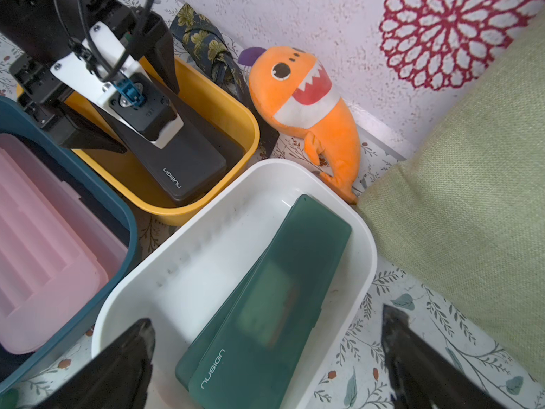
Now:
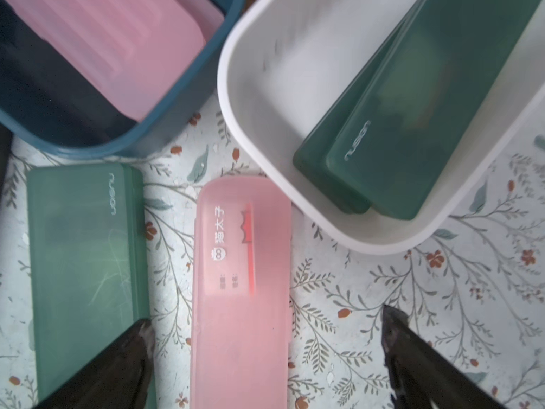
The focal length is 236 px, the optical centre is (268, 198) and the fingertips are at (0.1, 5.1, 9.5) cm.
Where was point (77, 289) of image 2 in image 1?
out of view
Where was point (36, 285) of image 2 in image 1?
out of view
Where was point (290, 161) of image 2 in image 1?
[173, 371]
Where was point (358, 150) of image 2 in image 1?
[213, 376]
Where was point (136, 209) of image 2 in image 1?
out of view
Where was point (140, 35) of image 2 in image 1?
[48, 278]
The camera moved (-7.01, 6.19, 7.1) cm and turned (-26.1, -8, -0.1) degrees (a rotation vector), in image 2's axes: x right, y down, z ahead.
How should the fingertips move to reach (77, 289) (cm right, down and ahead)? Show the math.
In image 1: out of view, so can't triangulate
Depth ≈ 16.7 cm
Right of the camera ≈ -13.5 cm
Down from the camera ≈ 6.0 cm
From the fingertips = (right, down, depth) - fingertips = (-13.5, 6.0, 16.7) - (0.1, 5.1, 9.5) = (-13.6, 0.9, 7.2) cm
Between the fingers? no
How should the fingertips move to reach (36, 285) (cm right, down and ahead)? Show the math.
In image 1: out of view, so can't triangulate
Depth ≈ 16.5 cm
Right of the camera ≈ -16.2 cm
Down from the camera ≈ 5.7 cm
From the fingertips = (right, down, depth) - fingertips = (-16.2, 5.7, 16.5) - (0.1, 5.1, 9.5) = (-16.3, 0.6, 7.0) cm
Between the fingers? no
